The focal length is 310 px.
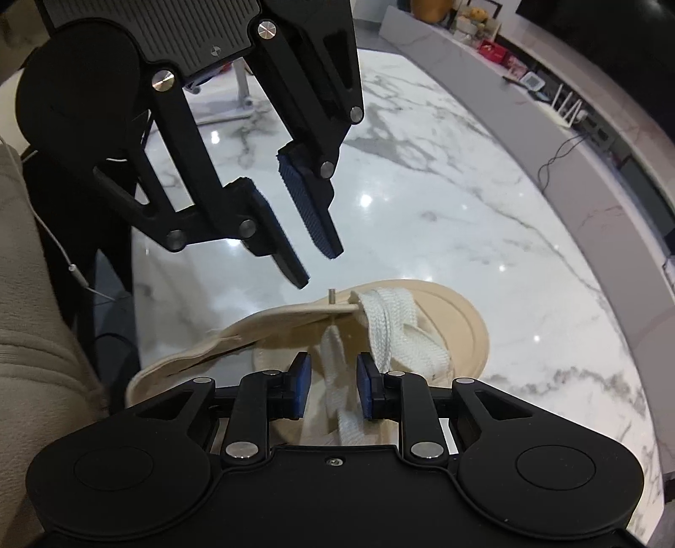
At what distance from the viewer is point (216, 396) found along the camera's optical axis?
89mm

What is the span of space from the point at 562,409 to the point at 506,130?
1546 millimetres

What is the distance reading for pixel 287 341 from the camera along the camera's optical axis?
0.177 m

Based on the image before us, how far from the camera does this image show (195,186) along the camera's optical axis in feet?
0.304

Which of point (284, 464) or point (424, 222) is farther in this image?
point (424, 222)

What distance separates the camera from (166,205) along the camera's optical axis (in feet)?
0.292

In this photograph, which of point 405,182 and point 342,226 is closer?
point 342,226

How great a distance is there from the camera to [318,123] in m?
0.110

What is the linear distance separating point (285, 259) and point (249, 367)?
85mm

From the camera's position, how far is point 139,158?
7.6 cm

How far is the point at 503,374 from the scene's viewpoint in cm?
25.7

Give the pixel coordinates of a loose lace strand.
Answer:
(338, 380)

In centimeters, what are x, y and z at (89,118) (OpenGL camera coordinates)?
(-7.1, 4.8, -6.1)

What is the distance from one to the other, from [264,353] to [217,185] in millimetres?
110

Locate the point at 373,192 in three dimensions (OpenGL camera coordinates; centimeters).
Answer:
(4.2, 10.0, -33.4)

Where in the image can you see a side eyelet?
[331, 295]

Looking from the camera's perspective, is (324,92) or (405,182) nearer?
(324,92)

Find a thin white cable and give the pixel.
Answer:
(63,253)

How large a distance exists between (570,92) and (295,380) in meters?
1.805

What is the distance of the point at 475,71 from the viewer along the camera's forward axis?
1.341 meters
